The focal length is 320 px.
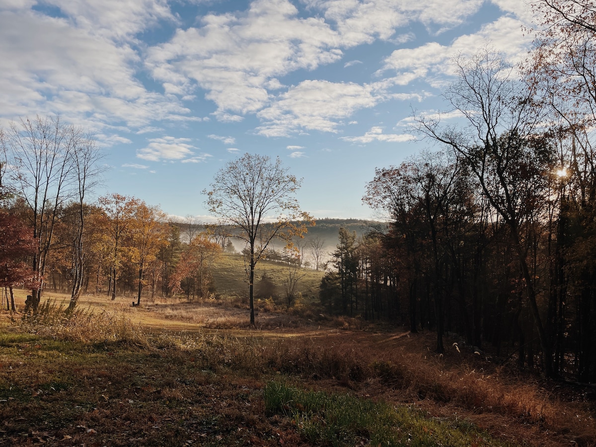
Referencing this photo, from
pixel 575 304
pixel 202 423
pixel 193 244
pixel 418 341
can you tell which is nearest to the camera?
pixel 202 423

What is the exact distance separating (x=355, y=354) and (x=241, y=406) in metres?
5.28

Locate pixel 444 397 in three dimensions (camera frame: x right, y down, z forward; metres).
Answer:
(3.59, 4.27, 7.79)

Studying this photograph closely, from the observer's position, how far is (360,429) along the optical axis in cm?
516

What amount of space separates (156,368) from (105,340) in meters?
3.20

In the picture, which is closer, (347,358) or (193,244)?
(347,358)

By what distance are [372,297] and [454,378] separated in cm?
3806

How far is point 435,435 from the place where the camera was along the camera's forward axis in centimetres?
504

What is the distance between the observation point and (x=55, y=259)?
133 ft

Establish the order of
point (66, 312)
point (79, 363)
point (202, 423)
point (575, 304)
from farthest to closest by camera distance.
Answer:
1. point (575, 304)
2. point (66, 312)
3. point (79, 363)
4. point (202, 423)

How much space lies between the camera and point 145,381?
6844mm

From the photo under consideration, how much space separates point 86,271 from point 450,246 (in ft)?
152

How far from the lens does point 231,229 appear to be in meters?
27.6

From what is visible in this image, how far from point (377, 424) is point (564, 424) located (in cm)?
447

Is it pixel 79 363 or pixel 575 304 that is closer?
pixel 79 363

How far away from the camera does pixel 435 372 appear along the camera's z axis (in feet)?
29.8

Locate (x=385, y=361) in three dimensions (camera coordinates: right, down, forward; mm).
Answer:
(2613, 4147, 9523)

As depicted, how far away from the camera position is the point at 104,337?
10258 mm

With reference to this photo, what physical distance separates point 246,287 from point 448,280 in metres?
40.4

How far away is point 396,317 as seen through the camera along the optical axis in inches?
1678

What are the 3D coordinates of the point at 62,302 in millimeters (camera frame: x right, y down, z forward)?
(-10288, 3436, 13867)

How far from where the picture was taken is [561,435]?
6.00m

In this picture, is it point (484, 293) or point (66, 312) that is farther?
point (484, 293)
